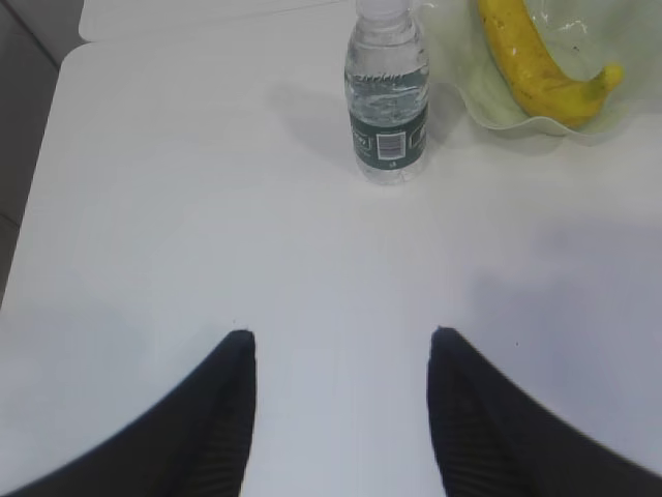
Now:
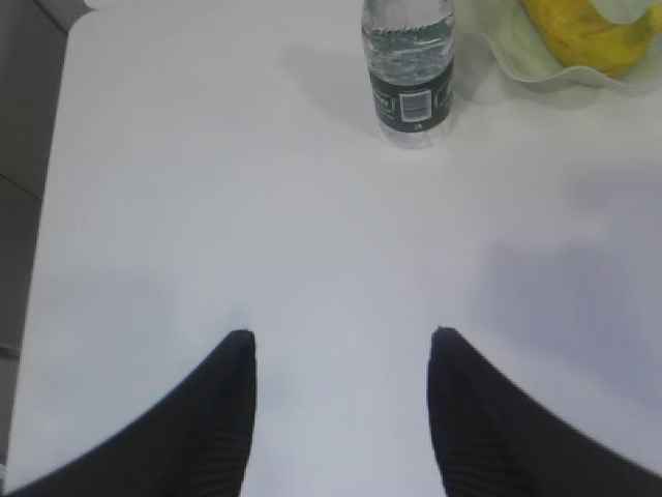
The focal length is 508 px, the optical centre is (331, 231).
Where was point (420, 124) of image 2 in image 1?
[395, 162]
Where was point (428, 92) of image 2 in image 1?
[403, 134]
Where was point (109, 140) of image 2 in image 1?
[94, 165]
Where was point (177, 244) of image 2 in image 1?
[157, 269]
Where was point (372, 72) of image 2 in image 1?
[352, 114]
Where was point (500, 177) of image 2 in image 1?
[468, 215]
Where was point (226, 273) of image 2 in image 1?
[204, 299]
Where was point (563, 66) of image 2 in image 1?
[527, 116]
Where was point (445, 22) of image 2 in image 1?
[420, 71]
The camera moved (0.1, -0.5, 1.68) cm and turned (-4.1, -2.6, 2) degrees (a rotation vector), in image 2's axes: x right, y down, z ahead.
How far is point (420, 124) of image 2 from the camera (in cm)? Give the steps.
Match in image 1: (395, 162)
Lens distortion: small
Corrected for the turn = (395, 162) rotated by (4.1, 2.6, -2) degrees = (416, 121)
Disparity in x = 416 - 420 = -4 px, too small to triangulate
Depth by eye ≈ 36.7 cm
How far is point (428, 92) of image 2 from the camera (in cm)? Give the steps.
Match in image 1: (403, 134)
Lens distortion: small
Corrected for the turn = (403, 134) rotated by (4.1, 2.6, -2) degrees = (424, 92)
Disparity in x = 424 - 428 = -4 px, too small to triangulate
Depth by eye ≈ 33.8 cm
